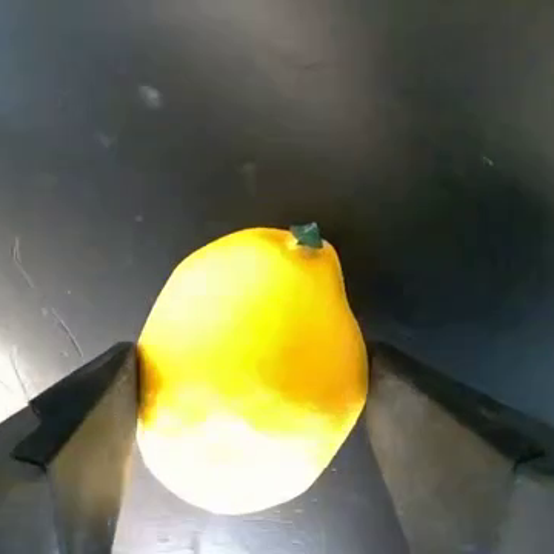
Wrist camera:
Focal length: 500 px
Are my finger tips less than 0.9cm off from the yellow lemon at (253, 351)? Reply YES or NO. NO
